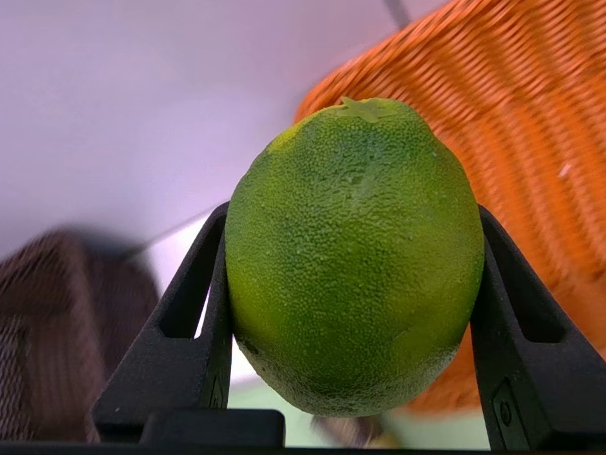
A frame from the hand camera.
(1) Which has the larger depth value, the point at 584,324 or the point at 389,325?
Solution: The point at 584,324
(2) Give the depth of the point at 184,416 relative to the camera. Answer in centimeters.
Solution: 6.4 centimetres
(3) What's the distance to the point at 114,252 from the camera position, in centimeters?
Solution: 43.4 centimetres
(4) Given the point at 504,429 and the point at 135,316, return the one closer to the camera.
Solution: The point at 504,429
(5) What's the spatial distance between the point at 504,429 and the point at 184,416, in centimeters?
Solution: 6.2 centimetres
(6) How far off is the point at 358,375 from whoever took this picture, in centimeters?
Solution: 8.2 centimetres
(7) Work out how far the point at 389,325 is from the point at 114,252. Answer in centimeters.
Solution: 41.6 centimetres
